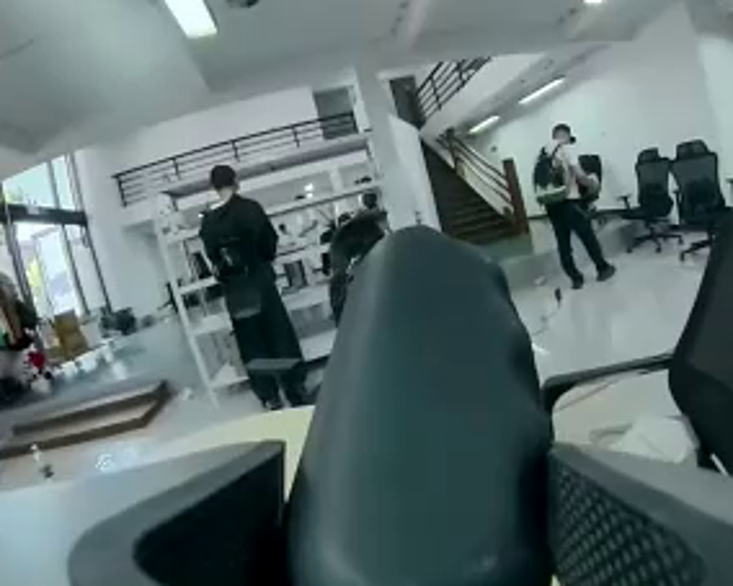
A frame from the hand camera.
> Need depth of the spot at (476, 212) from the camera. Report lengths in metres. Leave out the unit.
5.60
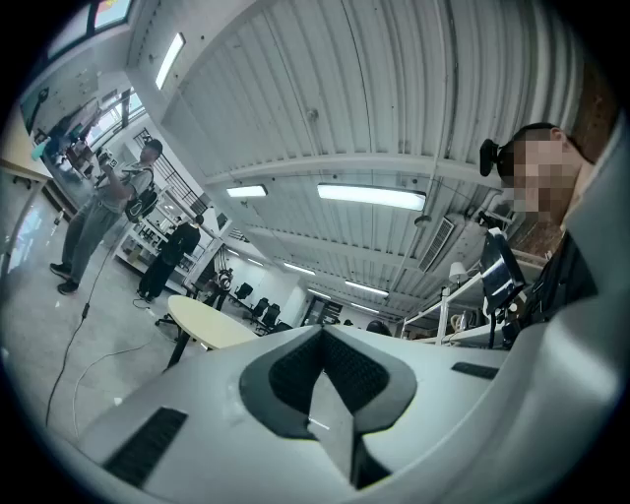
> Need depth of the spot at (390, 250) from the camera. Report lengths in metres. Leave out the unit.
2.69
